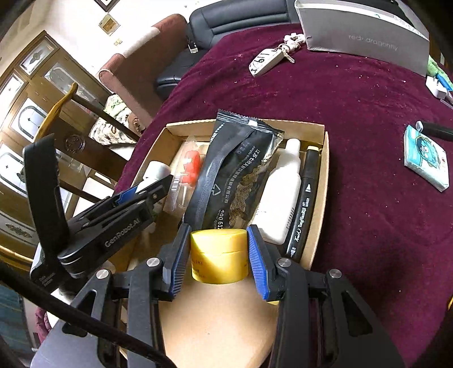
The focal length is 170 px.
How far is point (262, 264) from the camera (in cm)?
7.6
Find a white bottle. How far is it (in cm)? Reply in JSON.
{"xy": [272, 219], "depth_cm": 12.3}
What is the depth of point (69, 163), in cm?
200.4
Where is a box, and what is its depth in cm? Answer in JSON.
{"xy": [219, 326], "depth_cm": 12.3}
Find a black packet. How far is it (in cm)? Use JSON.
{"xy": [243, 143], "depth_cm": 13.3}
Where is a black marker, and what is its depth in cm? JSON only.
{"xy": [297, 234], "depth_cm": 12.0}
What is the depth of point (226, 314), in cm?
12.7
